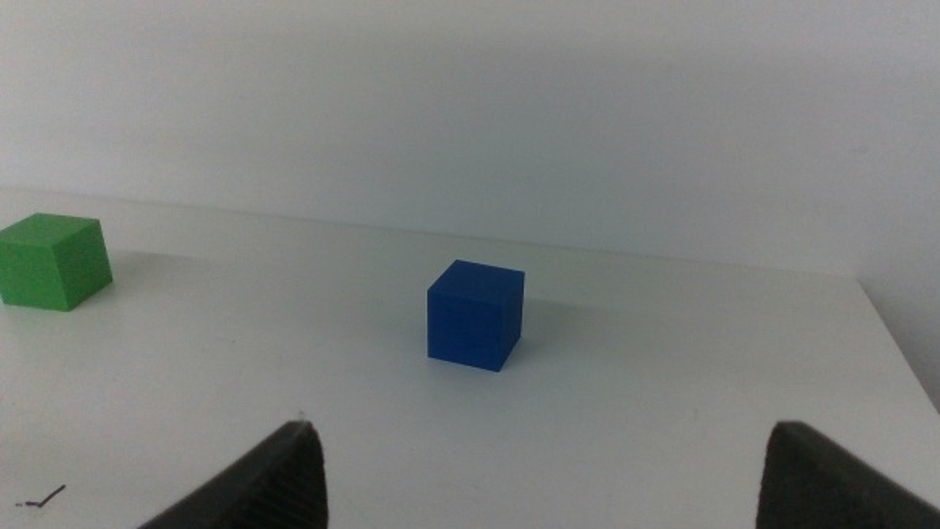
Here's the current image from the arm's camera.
Distance from the fingertips to the blue cube at [473, 314]: 329 millimetres.
